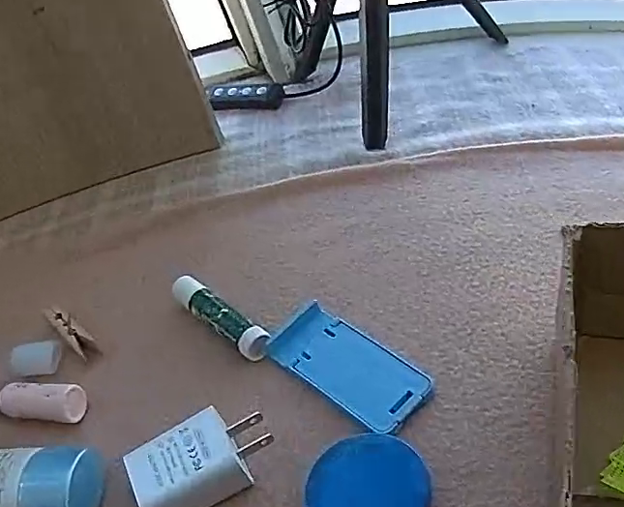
Please tell me the depth of the surface at <438, 338> as seen from the camera. I need it in centimeters.
Answer: Approx. 26.7 centimeters
Please tell me the depth of the surface at <252, 53> as seen from the camera. I need it in centimeters.
Answer: Approx. 48.8 centimeters
Please tell me the depth of the surface at <479, 320> as seen from the camera. I need it in centimeters.
Answer: Approx. 26.9 centimeters
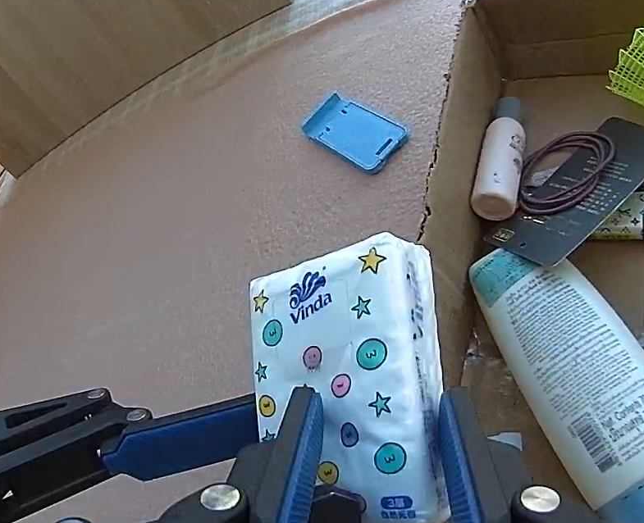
Please tell me the depth of the surface at <445, 160> as seen from the camera. I need it in centimeters.
Answer: Approx. 19.5 centimeters
Please tell me the depth of the surface at <125, 172> as seen from the camera. I need it in centimeters.
Answer: Approx. 46.1 centimeters
Please tell me the depth of the surface at <579, 30> as seen from the camera. I need it in centimeters.
Answer: Approx. 21.3 centimeters
